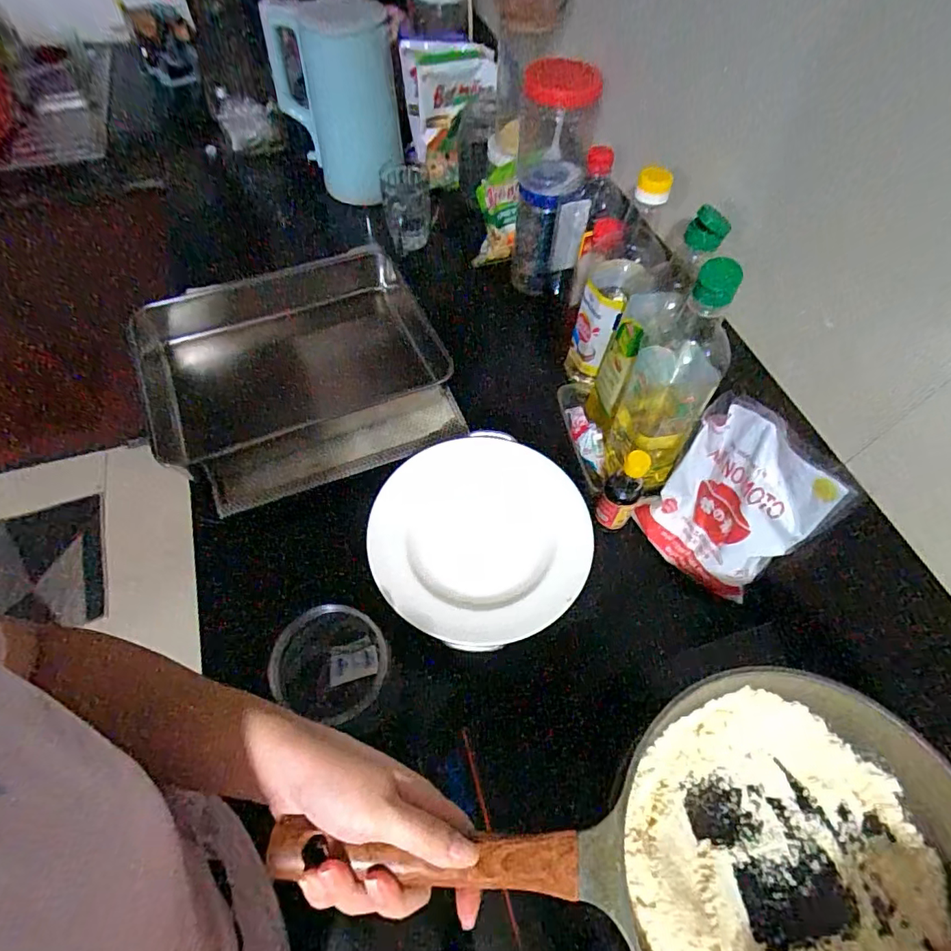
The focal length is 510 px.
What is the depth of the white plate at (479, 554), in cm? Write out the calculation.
Opposite edges: (366, 541), (594, 541)
True size ≈ 22.3 cm
Apparent size = 594 - 366 = 228 px
Distance = focal length · true size / apparent size = 510 · 22.3 / 228 = 49.9 cm
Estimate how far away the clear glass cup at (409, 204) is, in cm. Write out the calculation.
Opposite edges: (402, 164), (412, 252)
True size ≈ 15.1 cm
Apparent size = √((412 - 402)² + (252 - 164)²) = 89 px
Distance = focal length · true size / apparent size = 510 · 15.1 / 89 = 86.5 cm
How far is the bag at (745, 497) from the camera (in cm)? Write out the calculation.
Opposite edges: (793, 431), (666, 562)
True size ≈ 18.9 cm
Apparent size = √((793 - 666)² + (562 - 431)²) = 182 px
Distance = focal length · true size / apparent size = 510 · 18.9 / 182 = 53.0 cm
